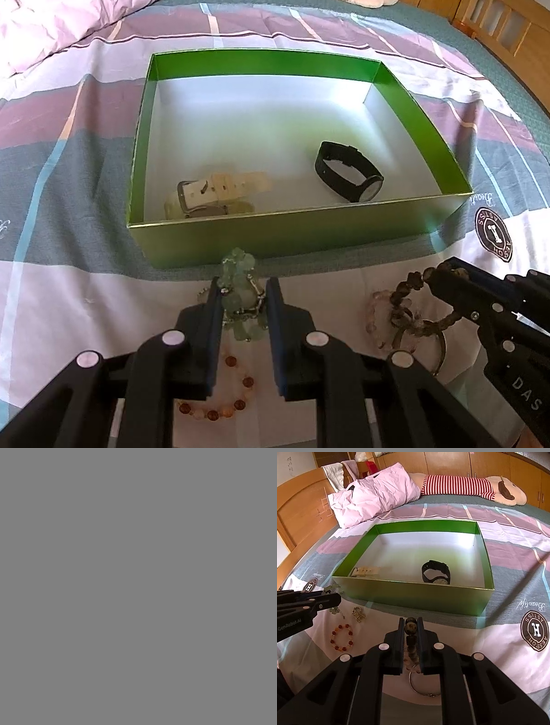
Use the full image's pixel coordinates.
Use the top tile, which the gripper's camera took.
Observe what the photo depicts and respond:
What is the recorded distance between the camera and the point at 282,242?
0.20m

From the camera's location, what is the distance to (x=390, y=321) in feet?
0.70

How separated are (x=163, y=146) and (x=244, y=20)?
1.296ft

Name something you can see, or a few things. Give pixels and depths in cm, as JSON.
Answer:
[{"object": "round pale silver pivot pin", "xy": [174, 338], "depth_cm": 7.3}]

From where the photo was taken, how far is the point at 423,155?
0.27m

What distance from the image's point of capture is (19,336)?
0.14 meters

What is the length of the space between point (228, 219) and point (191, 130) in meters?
0.17

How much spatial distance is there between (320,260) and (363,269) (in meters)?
0.04

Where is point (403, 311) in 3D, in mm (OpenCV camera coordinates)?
(113, 76, 218)

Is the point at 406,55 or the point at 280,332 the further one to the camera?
the point at 406,55

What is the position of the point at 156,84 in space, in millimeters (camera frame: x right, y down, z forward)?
(-124, -149, 255)

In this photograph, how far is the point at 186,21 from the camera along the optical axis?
0.44m

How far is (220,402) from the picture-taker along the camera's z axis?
0.539ft

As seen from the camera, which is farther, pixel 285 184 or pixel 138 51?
pixel 138 51

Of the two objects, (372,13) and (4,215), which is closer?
(4,215)

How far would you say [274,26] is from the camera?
0.46 m

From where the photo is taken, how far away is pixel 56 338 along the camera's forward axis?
0.16 metres

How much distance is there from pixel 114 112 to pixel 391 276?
0.35 m
